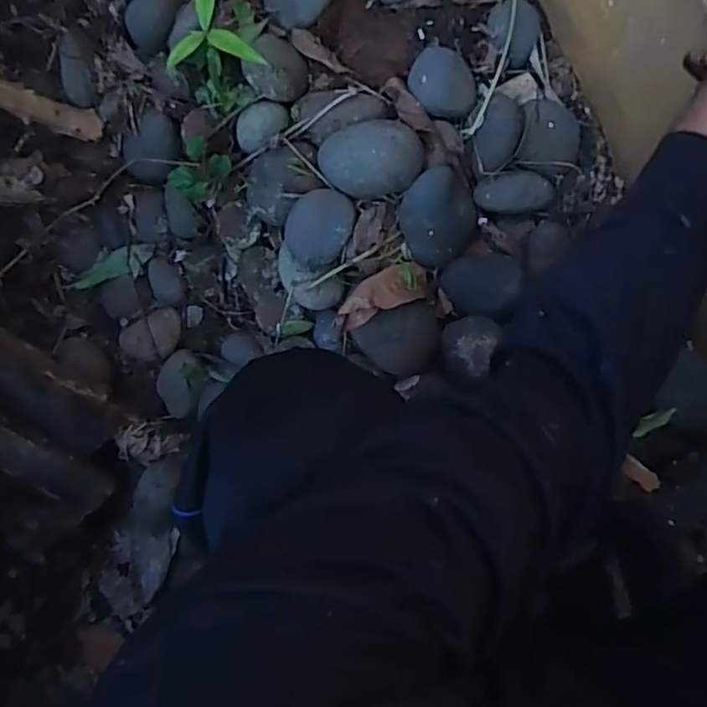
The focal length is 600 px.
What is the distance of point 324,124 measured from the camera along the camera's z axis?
0.701 meters

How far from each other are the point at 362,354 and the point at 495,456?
440 mm

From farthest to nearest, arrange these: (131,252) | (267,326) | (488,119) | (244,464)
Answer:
(131,252) → (267,326) → (488,119) → (244,464)

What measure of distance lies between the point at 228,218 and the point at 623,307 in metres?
0.511

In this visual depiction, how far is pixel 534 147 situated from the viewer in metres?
0.678

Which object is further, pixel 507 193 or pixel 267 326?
pixel 267 326

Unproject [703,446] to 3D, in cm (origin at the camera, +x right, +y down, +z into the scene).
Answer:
(40.3, 10.7, 68.9)

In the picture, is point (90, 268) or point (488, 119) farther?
point (90, 268)

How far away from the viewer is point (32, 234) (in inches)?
33.11

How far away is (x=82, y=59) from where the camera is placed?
77.5 cm

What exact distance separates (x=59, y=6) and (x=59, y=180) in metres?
0.218

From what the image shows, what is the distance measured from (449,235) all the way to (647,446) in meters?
0.335

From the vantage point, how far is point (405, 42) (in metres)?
0.703

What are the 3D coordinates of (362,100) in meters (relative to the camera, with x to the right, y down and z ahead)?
(0.010, -0.296, 0.699)

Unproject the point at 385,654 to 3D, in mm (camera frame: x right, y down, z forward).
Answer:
(11, 106, 211)

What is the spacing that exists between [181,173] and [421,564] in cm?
55.6

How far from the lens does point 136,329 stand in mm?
857

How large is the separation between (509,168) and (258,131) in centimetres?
29.4

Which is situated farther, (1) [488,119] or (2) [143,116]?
(2) [143,116]

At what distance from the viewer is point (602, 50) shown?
62.0 cm

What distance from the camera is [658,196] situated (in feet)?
1.171

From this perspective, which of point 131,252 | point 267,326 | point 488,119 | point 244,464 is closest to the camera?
point 244,464

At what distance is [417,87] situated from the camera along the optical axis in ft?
2.243
